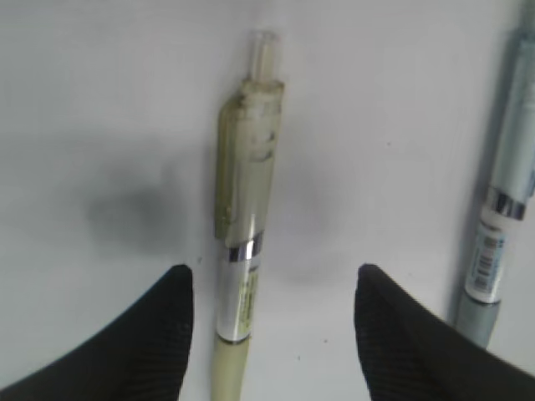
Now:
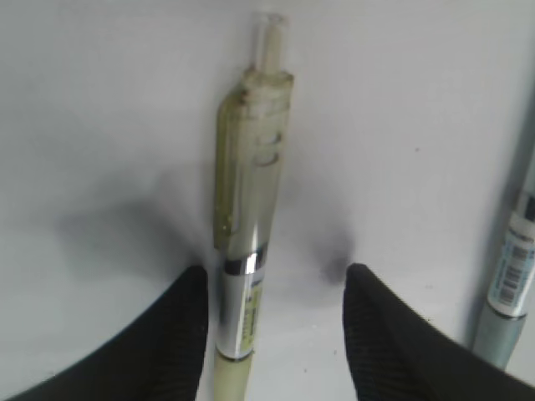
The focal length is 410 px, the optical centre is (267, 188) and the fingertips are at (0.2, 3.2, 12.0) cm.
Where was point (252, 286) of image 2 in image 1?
[248, 272]
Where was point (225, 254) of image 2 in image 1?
[224, 242]
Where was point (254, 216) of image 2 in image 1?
[251, 207]
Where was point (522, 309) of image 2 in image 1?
[496, 296]
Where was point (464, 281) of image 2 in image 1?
[443, 269]
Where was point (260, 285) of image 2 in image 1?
[256, 271]
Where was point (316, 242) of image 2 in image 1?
[309, 231]
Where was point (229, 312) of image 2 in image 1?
[229, 296]
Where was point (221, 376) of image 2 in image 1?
[220, 358]
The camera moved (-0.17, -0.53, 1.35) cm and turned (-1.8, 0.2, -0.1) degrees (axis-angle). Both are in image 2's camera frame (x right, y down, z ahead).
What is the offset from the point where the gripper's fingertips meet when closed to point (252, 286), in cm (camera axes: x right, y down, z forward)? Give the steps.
Same point in image 1: (248, 272)
Lens distortion: small
Corrected for the turn = (248, 272) rotated by (1.8, -0.2, 0.1) degrees = (247, 259)
Shift in y = 259 - 286 = -27 px
Pixels from centre = 259 - 188 = 71 px
Depth = (focal length * move down - pixels from centre * move ahead) / shift = (410 * (-0.53) - 71 * 1.35) / (-27) = (-217.3 - 95.85) / (-27) = -313.15 / (-27) = 11.6 cm
Right of the camera = (x - centre x) * depth / focal length = (252 - 267) * 11.6 / 410 = -0.4 cm
Down from the camera = (y - centre y) * depth / focal length = (286 - 188) * 11.6 / 410 = 2.8 cm
Offset = (right, down, depth) - fingertips = (-0.4, 2.8, 11.6) - (0.2, 3.2, 12.0) = (-0.6, -0.4, -0.4) cm
Between the fingers? yes
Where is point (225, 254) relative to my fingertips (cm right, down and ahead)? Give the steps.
Same point in image 1: (224, 242)
Lens distortion: small
Corrected for the turn = (224, 242) rotated by (1.8, -0.2, 0.1) degrees = (223, 229)
Shift in y = 229 - 254 = -25 px
Pixels from centre = 229 - 188 = 41 px
Depth = (focal length * move down - pixels from centre * move ahead) / shift = (410 * (-0.53) - 41 * 1.35) / (-25) = (-217.3 - 55.35) / (-25) = -272.65 / (-25) = 10.9 cm
Right of the camera = (x - centre x) * depth / focal length = (225 - 267) * 10.9 / 410 = -1.1 cm
Down from the camera = (y - centre y) * depth / focal length = (254 - 188) * 10.9 / 410 = 1.8 cm
Offset = (right, down, depth) - fingertips = (-1.1, 1.8, 10.9) - (0.2, 3.2, 12.0) = (-1.3, -1.4, -1.1) cm
Between the fingers? maybe
